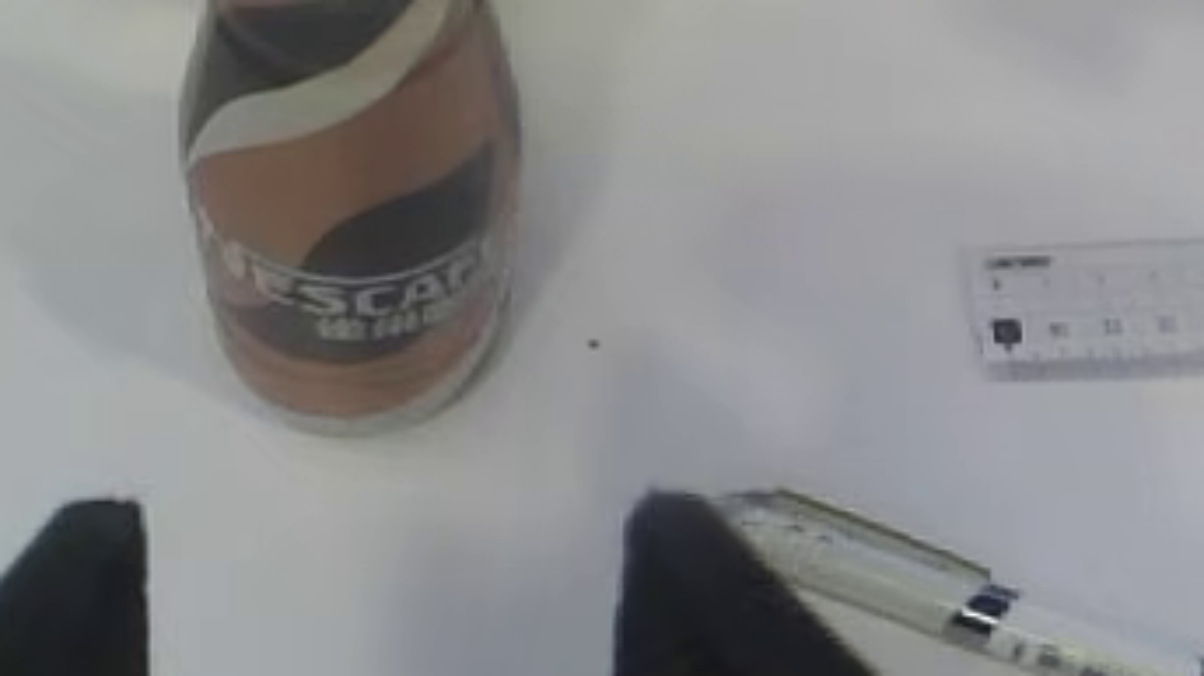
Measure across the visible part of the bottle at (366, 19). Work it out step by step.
Physical size ≈ 4.3 cm
Endpoints: (204, 19), (495, 19)
Size in the image = 495 - 204 = 291 px
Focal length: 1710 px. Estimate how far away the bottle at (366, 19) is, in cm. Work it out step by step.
Distance from the camera = focal length * physical size / size in the image = 1710 * 4.3 / 291 = 25.3 cm
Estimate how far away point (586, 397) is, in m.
0.336
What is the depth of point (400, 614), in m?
0.314
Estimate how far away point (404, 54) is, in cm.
24.1
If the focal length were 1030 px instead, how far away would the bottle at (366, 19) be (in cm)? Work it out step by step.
Distance from the camera = focal length * physical size / size in the image = 1030 * 4.3 / 291 = 15.2 cm
